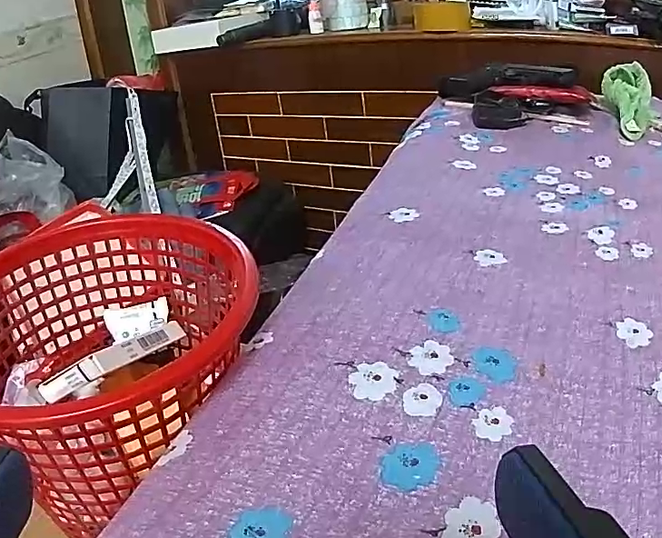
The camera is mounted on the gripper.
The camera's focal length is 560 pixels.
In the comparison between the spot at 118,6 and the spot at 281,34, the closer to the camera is the spot at 281,34.
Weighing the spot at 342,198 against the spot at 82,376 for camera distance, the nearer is the spot at 82,376.
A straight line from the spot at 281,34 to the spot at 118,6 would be 579 millimetres long.
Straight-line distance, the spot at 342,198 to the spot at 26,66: 1015 millimetres.
